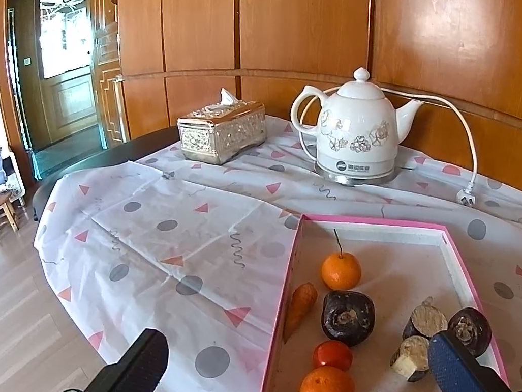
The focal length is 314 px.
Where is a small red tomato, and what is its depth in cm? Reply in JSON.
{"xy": [333, 355], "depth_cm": 22.7}
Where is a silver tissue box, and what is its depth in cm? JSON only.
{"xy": [222, 134], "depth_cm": 58.2}
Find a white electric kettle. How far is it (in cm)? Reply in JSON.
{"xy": [354, 127], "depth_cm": 47.8}
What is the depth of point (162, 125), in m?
1.075
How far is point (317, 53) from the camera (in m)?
0.613
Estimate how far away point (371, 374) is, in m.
0.235
